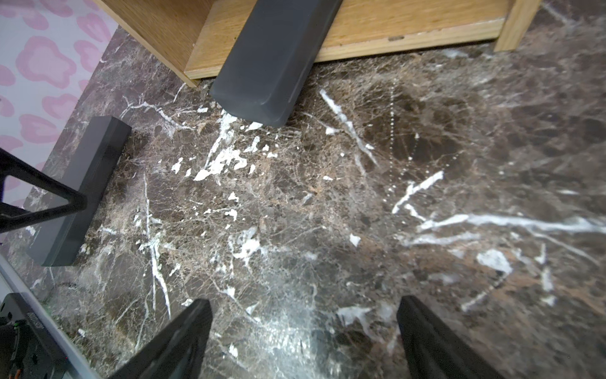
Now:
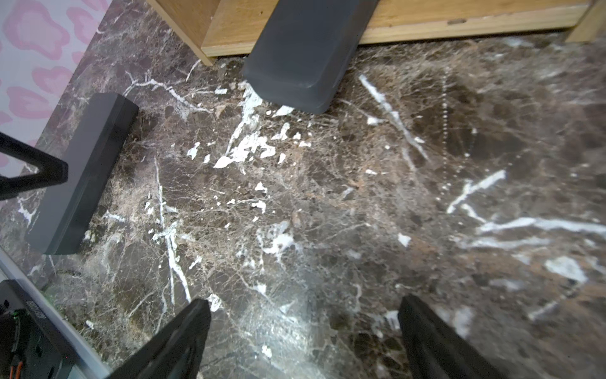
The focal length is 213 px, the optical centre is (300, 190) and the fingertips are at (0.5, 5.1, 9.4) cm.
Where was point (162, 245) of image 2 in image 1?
[147, 255]
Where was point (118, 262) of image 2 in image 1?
[108, 273]
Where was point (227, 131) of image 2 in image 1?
[206, 146]
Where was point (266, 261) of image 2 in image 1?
[236, 265]
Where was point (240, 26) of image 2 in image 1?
[217, 51]
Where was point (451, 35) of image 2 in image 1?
[397, 50]
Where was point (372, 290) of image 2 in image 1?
[326, 289]
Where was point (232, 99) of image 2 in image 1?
[212, 116]
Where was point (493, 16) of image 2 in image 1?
[426, 32]
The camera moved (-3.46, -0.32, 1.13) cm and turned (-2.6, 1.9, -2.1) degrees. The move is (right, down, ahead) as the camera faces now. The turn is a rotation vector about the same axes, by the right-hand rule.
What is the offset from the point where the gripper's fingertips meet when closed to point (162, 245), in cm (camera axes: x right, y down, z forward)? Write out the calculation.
In image 1: (147, 255)
Lens distortion: small
Without the rotation = (147, 255) rotated by (2.6, -1.9, 2.1) degrees = (136, 240)
Shift in x = 136 - 162 = -26 px
Pixels from centre = 136 - 300 = -164 px
Depth = (focal length * move right - pixels from centre * move ahead) / shift = (213 * (-3.46) - (-164) * 1.13) / (-26) = (-736.98 - (-185.32)) / (-26) = -551.66 / (-26) = 21.2 cm
Right of the camera ~ -13.7 cm
Down from the camera ~ 5.2 cm
Offset = (right, down, depth) - fingertips = (-13.7, 5.2, 21.2) - (0.5, 5.1, 9.4) = (-14.2, 0.1, 11.8) cm
Between the fingers? no
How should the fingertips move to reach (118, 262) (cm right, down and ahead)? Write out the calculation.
In image 1: (108, 273)
Lens distortion: small
Without the rotation = (108, 273) rotated by (2.6, -1.9, 2.1) degrees = (95, 257)
Shift in x = 95 - 118 = -23 px
Pixels from centre = 95 - 300 = -205 px
Depth = (focal length * move right - pixels from centre * move ahead) / shift = (213 * (-3.46) - (-205) * 1.13) / (-23) = (-736.98 - (-231.65)) / (-23) = -505.33 / (-23) = 22.0 cm
Right of the camera ~ -18.9 cm
Down from the camera ~ 7.0 cm
Offset = (right, down, depth) - fingertips = (-18.9, 7.0, 22.0) - (0.5, 5.1, 9.4) = (-19.4, 1.9, 12.6) cm
Between the fingers? no
